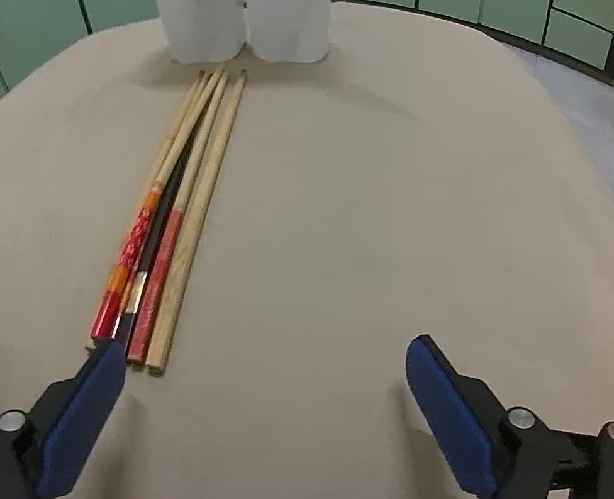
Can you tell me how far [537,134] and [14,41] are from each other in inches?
61.69

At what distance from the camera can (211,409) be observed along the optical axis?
0.123m

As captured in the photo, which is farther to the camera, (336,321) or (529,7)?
(529,7)

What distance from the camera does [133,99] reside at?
0.876 ft

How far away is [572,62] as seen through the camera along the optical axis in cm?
149.7

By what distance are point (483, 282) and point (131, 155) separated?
0.208 m

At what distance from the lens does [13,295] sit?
151mm

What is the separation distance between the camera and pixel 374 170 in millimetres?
200

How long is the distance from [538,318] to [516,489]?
10.7 centimetres

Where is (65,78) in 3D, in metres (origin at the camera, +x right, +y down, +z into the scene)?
(-0.251, -0.180, 0.318)

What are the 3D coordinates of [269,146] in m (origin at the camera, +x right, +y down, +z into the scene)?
(-0.021, -0.059, 0.216)

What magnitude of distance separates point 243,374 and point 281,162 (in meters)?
0.119

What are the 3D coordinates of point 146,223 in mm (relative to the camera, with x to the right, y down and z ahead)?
(-75, -12, 171)

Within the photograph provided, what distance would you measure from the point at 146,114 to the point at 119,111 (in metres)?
0.030

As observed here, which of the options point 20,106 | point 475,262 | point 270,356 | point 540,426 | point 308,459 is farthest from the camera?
point 20,106

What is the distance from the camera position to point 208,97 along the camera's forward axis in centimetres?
24.9

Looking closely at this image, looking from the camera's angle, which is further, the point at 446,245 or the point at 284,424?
the point at 446,245

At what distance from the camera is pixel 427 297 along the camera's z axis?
151mm

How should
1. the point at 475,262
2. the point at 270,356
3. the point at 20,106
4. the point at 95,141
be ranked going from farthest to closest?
1. the point at 20,106
2. the point at 95,141
3. the point at 475,262
4. the point at 270,356

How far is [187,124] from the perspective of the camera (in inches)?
8.88

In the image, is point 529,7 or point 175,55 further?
point 529,7

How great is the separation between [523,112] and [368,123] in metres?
0.127

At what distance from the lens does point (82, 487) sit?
10.0 cm
